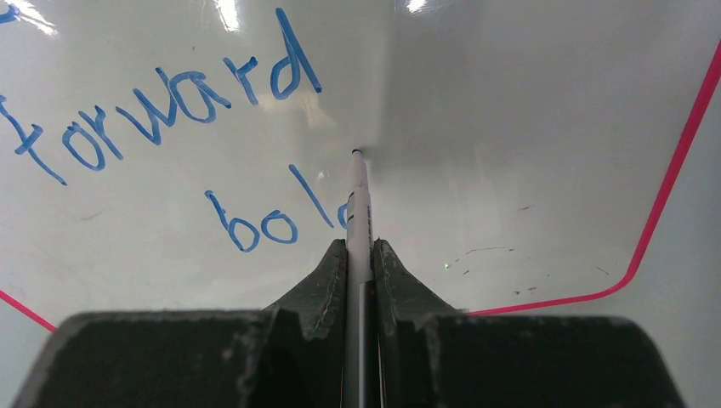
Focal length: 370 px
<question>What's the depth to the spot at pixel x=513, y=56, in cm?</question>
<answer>15.2 centimetres.</answer>
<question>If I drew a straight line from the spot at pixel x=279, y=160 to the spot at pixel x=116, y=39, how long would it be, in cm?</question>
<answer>8.2 centimetres.</answer>
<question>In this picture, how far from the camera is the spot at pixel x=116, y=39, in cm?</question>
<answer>14.5 centimetres.</answer>
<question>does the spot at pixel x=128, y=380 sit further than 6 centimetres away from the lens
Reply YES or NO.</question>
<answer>NO.</answer>
